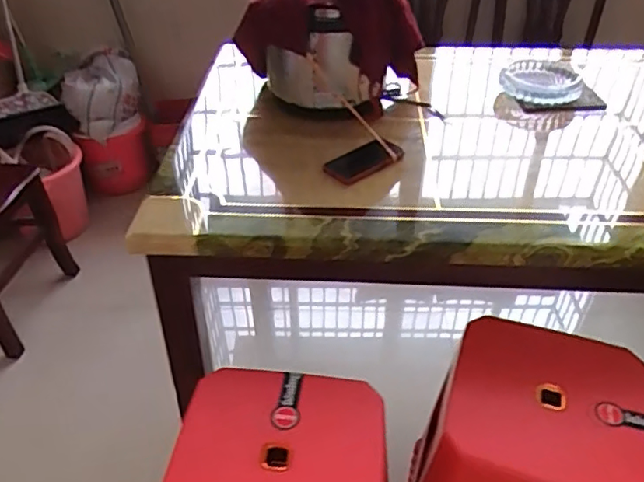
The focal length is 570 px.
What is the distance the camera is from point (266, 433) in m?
0.837

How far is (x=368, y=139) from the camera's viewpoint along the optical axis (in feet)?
4.241

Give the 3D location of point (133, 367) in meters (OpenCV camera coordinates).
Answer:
(-0.671, 0.450, 2.039)

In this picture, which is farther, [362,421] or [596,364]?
[596,364]

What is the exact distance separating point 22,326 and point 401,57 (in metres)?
1.713

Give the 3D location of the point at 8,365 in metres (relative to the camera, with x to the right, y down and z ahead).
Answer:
(-1.109, 0.442, 2.031)

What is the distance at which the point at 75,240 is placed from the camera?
236.4cm

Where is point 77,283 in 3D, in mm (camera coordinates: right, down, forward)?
(-957, 166, 2242)

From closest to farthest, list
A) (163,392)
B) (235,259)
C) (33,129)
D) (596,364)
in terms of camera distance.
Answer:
(596,364), (235,259), (163,392), (33,129)

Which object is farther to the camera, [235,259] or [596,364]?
[235,259]

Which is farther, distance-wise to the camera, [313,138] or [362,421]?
[313,138]

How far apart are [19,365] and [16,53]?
1386 mm

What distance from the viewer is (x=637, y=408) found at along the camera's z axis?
867mm

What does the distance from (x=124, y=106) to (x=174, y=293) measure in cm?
168.0

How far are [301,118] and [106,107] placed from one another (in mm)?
1395

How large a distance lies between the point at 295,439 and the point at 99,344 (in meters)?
1.500

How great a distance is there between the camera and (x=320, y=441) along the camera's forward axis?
0.834m

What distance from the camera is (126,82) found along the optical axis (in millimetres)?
2472

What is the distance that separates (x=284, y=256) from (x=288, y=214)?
11.8 centimetres

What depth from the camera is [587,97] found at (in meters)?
1.428

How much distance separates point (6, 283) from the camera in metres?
2.194

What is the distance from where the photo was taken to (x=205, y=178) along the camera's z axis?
1.236m

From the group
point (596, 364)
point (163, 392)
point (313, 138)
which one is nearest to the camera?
point (596, 364)
